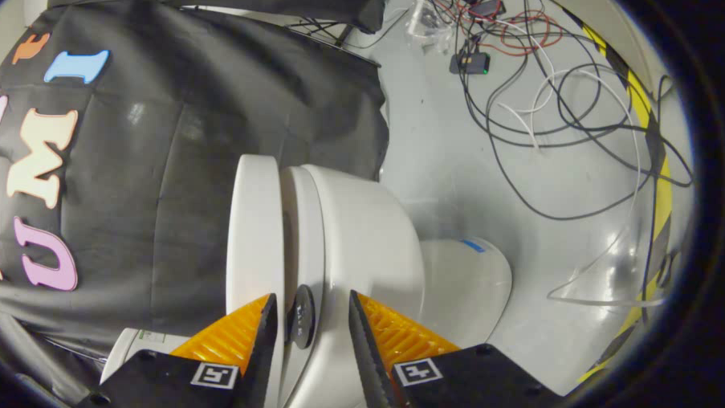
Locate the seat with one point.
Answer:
(358, 249)

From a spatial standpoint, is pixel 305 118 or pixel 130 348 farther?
pixel 305 118

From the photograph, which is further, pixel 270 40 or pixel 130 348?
pixel 270 40

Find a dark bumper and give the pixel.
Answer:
(302, 315)

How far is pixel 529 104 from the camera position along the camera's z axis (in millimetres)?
377

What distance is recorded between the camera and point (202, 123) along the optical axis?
0.642m

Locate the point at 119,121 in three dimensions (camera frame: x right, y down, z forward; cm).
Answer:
(-70.2, -28.1, 48.7)

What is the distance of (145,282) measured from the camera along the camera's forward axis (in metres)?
0.581

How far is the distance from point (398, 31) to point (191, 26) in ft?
2.546

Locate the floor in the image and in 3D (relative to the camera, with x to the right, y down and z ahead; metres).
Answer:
(454, 161), at (0.213, -0.108, 0.567)

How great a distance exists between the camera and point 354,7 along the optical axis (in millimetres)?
831

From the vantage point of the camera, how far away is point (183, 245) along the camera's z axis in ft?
2.123

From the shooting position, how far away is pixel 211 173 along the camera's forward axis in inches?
26.53

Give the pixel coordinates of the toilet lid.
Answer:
[255,233]

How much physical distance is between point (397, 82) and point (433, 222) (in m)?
0.561

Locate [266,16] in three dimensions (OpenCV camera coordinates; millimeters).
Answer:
(-331, -851, 728)

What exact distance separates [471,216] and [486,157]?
138 mm

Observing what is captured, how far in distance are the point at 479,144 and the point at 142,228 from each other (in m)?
0.919

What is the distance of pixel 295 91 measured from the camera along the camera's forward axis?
75.4 centimetres

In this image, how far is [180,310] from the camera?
64.4 cm
